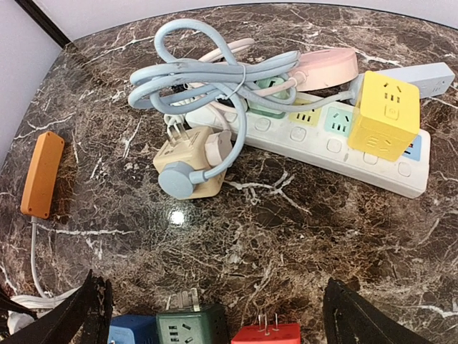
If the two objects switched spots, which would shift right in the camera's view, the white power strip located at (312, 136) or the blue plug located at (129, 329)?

the blue plug

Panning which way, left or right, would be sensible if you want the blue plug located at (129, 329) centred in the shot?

left

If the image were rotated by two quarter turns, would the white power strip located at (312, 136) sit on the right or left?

left

